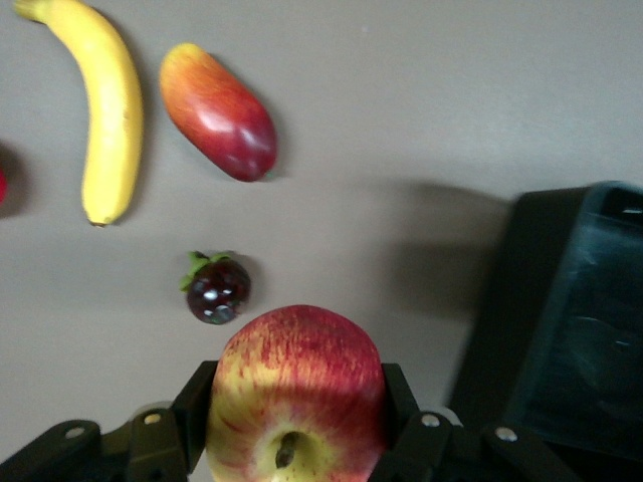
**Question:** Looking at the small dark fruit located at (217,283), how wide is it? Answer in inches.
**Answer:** Width-wise, the small dark fruit located at (217,283) comes in at 2.5 in.

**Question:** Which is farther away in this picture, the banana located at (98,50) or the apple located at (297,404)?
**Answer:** Comparing the banana located at (98,50) with the apple located at (297,404), the object at greater depth is the banana.

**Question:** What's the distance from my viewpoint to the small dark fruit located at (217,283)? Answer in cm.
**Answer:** The camera is separated from the small dark fruit located at (217,283) by 33.9 cm.

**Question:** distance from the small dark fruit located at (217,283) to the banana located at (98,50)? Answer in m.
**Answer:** Between the small dark fruit located at (217,283) and the banana located at (98,50), the distance is 0.208 m.

